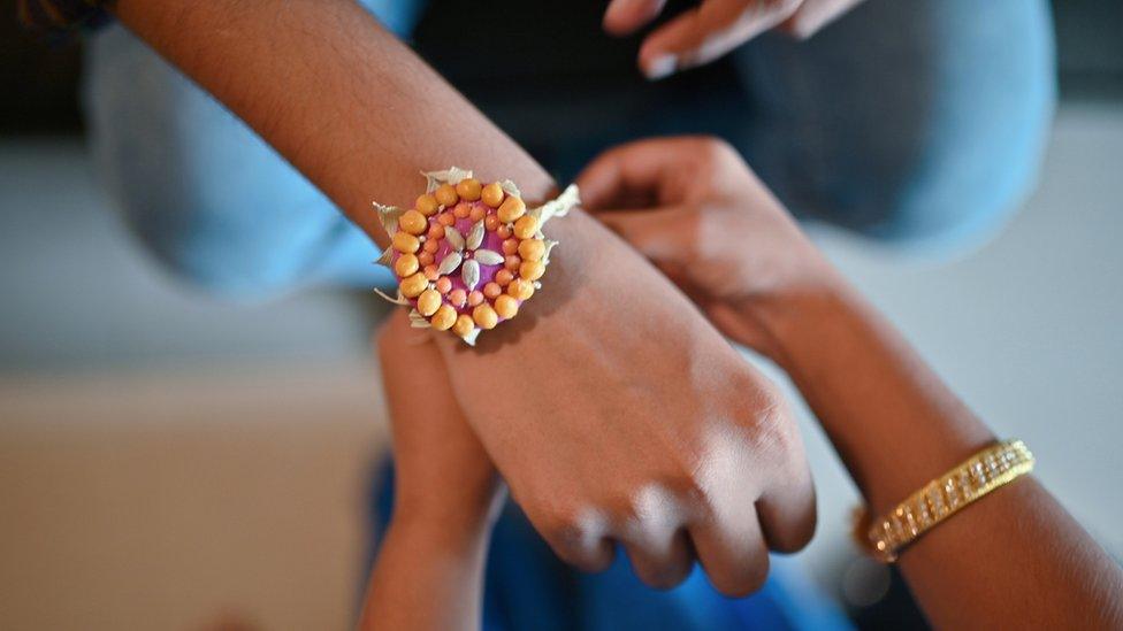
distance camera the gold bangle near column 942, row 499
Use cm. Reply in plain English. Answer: The depth of the gold bangle near column 942, row 499 is 37.3 centimetres.
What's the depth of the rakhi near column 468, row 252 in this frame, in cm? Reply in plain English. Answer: From where the picture was taken, the rakhi near column 468, row 252 is about 35.8 centimetres away.
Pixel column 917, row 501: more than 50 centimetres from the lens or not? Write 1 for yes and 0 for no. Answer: 0
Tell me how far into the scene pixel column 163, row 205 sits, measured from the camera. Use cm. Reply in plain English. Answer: Pixel column 163, row 205 appears at a camera distance of 47.0 centimetres.
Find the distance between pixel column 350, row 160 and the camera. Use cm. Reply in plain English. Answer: The z-distance from the camera to pixel column 350, row 160 is 38.0 centimetres.
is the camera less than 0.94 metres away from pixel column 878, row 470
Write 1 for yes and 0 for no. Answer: 1
